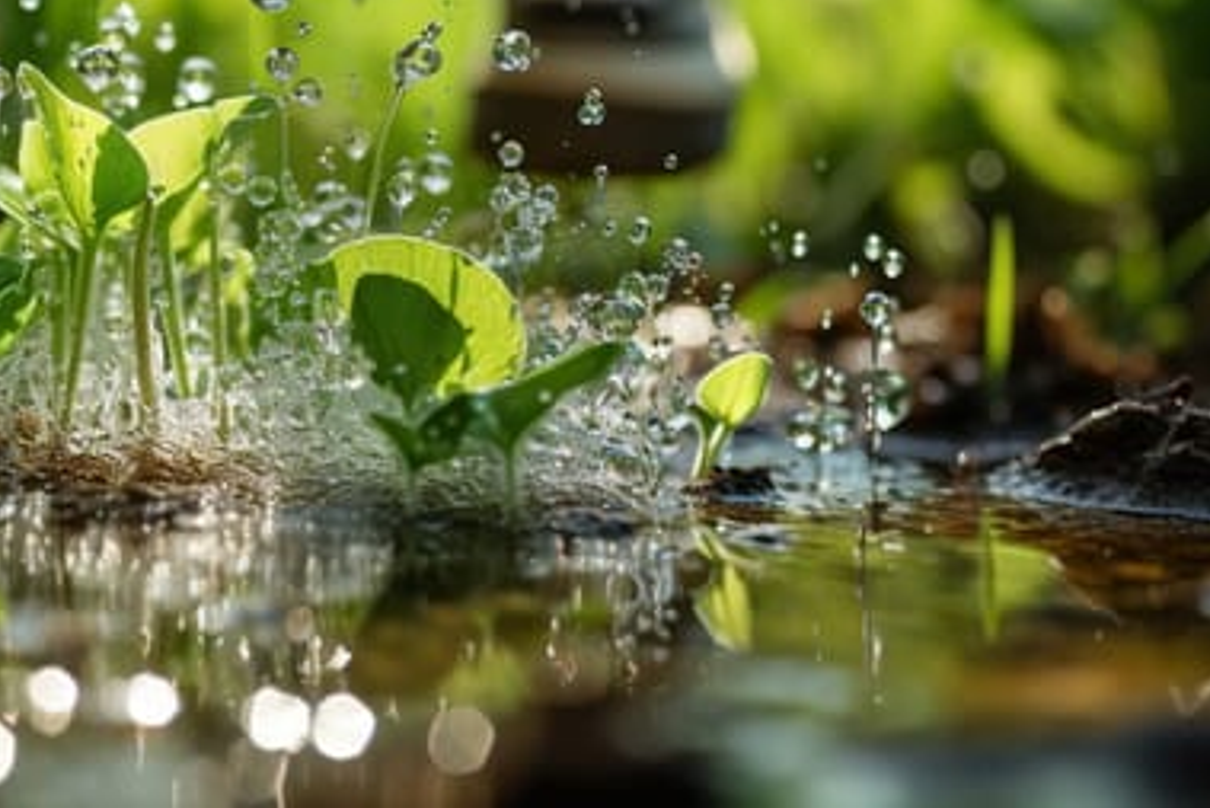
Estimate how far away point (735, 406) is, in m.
1.779
